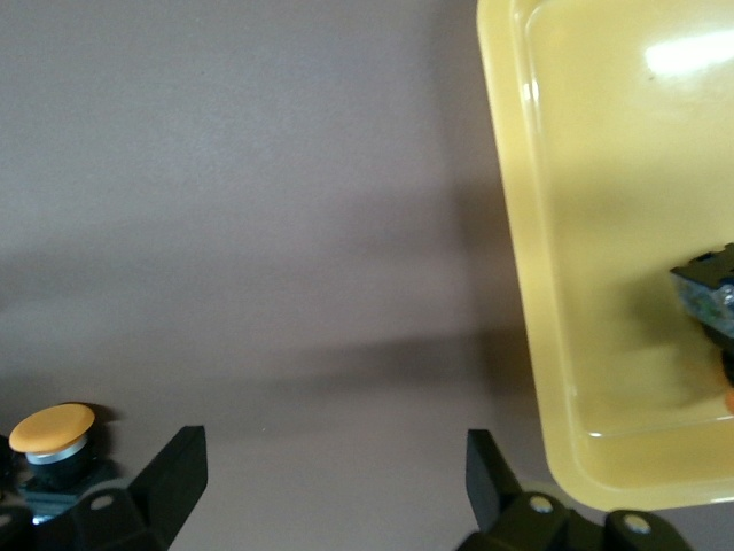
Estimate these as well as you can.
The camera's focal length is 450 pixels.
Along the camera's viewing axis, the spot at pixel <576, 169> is 20.5 centimeters out.
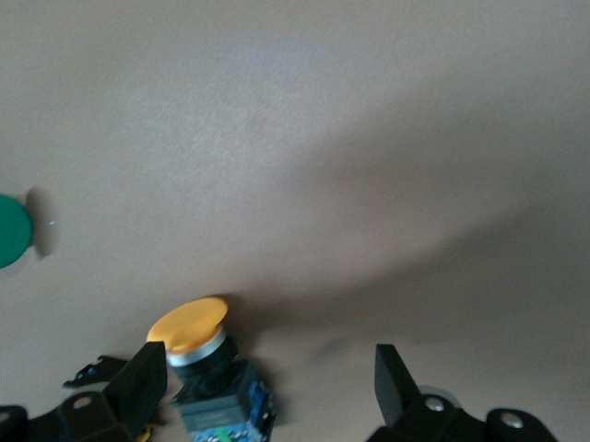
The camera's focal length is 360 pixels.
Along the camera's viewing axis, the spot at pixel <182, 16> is 16.0 centimeters out.
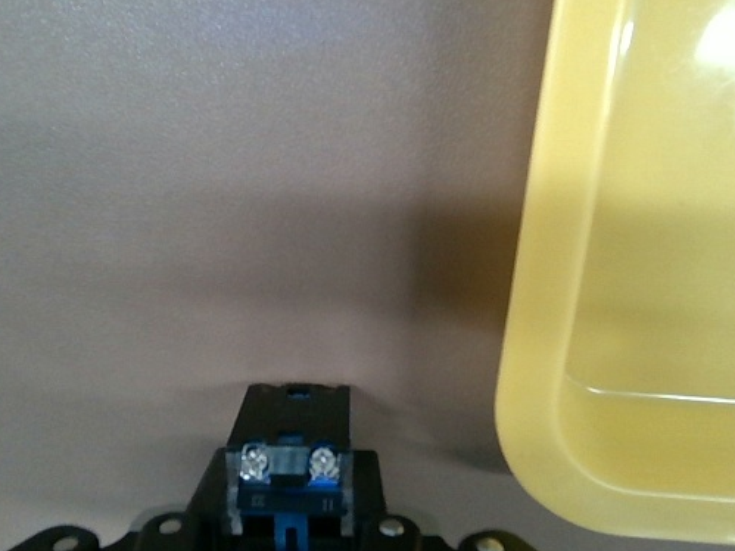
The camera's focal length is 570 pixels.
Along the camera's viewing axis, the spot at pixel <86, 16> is 13.5 centimeters out.
